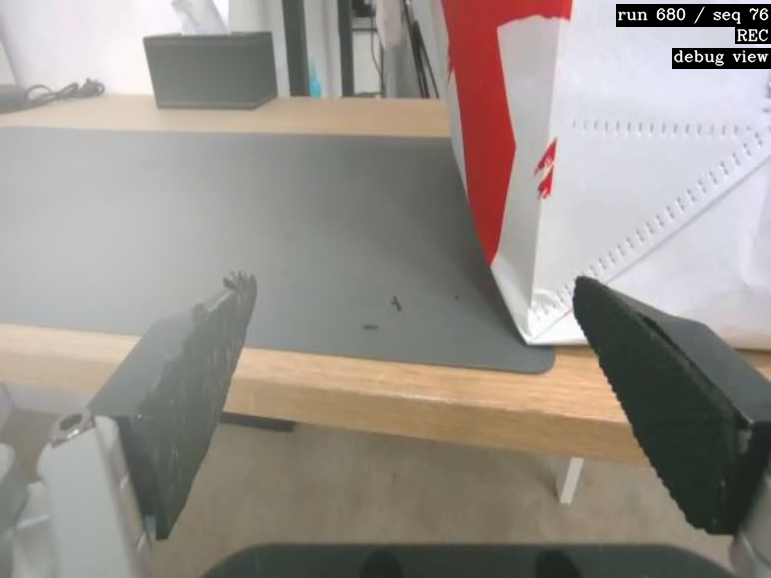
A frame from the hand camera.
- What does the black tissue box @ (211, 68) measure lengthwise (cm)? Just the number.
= 23.0
